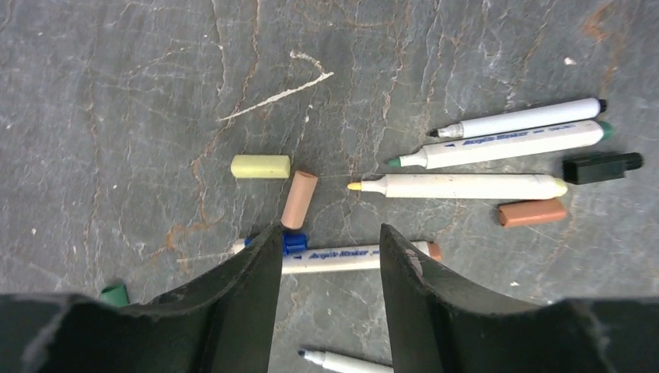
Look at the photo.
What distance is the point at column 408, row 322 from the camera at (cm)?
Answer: Approximately 8.8 centimetres.
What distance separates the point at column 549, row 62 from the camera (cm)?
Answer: The point at column 549, row 62 sits about 17.1 centimetres away.
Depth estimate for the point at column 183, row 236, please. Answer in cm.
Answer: Roughly 20.0 centimetres.
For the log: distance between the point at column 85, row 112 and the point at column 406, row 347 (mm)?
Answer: Straight line: 210 millimetres.
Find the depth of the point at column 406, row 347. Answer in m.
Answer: Looks like 0.091 metres.
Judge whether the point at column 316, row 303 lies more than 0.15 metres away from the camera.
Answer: yes
